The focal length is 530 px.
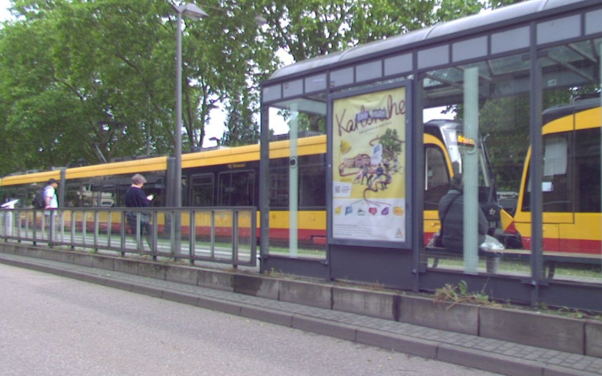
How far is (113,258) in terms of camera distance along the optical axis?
11525 mm

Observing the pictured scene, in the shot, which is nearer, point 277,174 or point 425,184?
point 425,184

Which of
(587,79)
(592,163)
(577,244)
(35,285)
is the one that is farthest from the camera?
(35,285)

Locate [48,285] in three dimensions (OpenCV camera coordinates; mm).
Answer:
(-4768, 1813, 10890)

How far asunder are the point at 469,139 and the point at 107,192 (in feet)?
92.4

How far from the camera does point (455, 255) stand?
18.2 feet

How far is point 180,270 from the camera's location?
9076 millimetres

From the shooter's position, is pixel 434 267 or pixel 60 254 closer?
pixel 434 267

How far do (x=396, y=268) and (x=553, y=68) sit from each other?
3.16 metres

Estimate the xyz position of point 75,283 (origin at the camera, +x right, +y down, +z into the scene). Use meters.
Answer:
(-4.28, 1.78, 10.86)

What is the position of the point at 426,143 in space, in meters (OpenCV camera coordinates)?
(1.45, -0.49, 5.99)

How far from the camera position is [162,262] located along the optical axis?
976 cm

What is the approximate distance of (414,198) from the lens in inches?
227

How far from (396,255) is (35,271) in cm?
948

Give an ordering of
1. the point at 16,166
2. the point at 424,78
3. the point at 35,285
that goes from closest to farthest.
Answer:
1. the point at 424,78
2. the point at 35,285
3. the point at 16,166

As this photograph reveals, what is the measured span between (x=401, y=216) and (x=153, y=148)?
5292cm

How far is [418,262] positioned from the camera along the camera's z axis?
5720mm

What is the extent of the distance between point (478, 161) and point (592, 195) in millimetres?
1187

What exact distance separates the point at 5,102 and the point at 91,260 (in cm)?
3656

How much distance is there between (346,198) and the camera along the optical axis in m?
6.51

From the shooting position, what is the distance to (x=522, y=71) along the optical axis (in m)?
6.60

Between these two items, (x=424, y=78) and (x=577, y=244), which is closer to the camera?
(x=424, y=78)

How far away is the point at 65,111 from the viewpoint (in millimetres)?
41267
